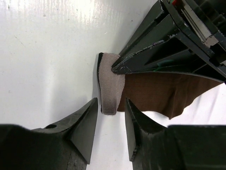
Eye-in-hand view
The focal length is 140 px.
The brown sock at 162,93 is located 10 cm from the end effector's fingertips.
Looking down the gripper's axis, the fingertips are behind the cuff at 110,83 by 2 cm.
